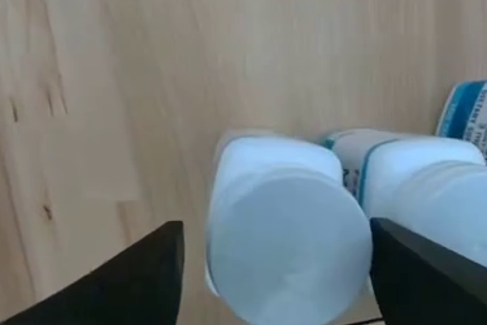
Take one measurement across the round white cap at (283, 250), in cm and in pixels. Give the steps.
Physical size ≈ 3.8 cm
Edges: (208, 250), (370, 250)
Apparent size = 370 - 208 = 162 px
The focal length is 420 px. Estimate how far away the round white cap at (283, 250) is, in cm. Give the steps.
Depth = focal length × physical size / apparent size = 420 × 3.8 / 162 = 9.9 cm
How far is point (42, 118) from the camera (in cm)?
31.3
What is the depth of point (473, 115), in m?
0.16
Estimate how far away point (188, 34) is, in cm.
17.2
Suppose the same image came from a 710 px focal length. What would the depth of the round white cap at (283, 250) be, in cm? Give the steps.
Depth = focal length × physical size / apparent size = 710 × 3.8 / 162 = 16.7 cm
